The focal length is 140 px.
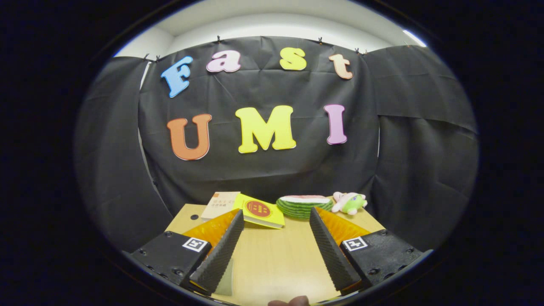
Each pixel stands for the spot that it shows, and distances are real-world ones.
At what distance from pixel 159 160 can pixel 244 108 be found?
30.46 inches

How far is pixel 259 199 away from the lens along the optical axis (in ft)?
2.982

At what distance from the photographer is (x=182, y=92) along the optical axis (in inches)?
27.59

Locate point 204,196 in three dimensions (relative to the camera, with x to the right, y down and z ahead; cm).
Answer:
(-51.9, 31.7, 87.2)

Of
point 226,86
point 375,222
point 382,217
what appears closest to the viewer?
point 375,222

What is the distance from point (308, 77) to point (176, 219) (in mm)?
1386

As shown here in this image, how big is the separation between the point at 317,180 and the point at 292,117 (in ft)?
1.688

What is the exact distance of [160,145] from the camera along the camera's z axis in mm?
751

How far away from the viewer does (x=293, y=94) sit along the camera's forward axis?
801mm

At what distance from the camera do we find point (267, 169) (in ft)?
2.870

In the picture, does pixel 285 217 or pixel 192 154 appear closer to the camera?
pixel 285 217

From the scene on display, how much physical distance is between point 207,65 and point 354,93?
1096 millimetres

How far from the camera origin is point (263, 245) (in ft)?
1.653

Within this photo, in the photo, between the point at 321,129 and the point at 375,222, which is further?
the point at 321,129

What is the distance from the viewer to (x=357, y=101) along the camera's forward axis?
0.849 metres

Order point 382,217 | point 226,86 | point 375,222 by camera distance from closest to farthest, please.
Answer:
point 375,222
point 226,86
point 382,217

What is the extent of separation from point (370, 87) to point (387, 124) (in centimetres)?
39.0

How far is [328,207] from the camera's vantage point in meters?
0.629

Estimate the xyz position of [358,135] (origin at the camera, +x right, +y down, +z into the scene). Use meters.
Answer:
(0.614, -0.199, 0.906)

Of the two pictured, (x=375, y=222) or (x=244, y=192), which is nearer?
(x=375, y=222)

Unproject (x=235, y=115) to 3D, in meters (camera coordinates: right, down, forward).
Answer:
(-0.253, -0.299, 0.791)

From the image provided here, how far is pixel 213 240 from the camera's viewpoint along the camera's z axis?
0.081m

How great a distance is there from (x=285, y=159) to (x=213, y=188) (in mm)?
540
